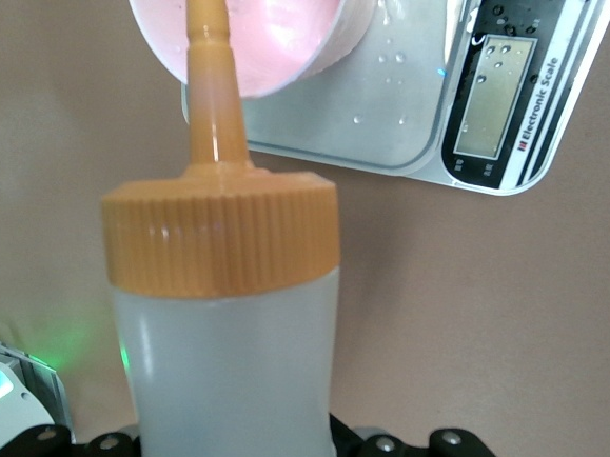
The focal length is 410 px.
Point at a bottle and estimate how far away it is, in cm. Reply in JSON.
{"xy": [222, 252], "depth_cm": 6.9}
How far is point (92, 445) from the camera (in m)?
0.108
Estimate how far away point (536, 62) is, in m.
0.181
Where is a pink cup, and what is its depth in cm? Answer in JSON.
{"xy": [283, 39], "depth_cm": 18.3}
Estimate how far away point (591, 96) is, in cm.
19.6
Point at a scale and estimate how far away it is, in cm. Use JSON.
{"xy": [454, 94], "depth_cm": 19.7}
